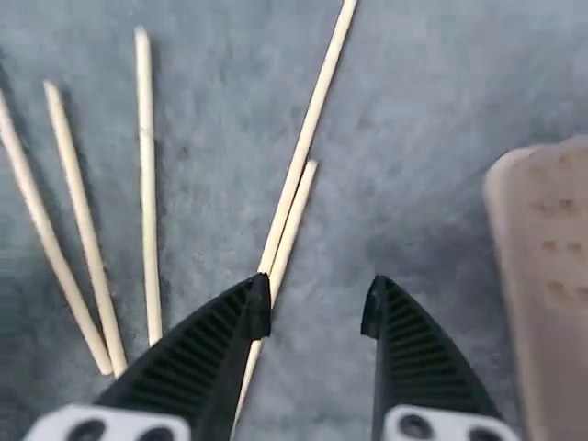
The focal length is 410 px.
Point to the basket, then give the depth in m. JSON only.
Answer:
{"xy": [541, 266], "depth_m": 0.160}

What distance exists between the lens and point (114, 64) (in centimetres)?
19.2

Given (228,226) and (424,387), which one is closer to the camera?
(424,387)

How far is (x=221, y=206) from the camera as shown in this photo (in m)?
0.190

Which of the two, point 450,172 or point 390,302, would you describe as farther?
point 450,172

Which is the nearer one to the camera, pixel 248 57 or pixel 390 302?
pixel 390 302

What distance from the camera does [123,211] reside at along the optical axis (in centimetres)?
18.8

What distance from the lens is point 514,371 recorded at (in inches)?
7.47

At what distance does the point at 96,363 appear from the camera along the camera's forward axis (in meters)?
0.184

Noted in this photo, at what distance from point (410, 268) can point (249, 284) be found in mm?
93

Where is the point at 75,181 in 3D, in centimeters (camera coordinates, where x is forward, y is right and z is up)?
(18.6, -10.2, 1.8)

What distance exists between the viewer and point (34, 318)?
0.183 metres

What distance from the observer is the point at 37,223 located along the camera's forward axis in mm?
184

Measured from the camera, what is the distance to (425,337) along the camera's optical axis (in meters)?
0.101

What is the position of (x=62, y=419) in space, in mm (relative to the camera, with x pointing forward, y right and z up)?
(70, -41, -34)

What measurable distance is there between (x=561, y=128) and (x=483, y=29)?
60mm

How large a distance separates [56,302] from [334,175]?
0.137m

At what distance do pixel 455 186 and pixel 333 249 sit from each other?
64 mm

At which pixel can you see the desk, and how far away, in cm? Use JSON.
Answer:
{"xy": [431, 110], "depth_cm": 19.7}
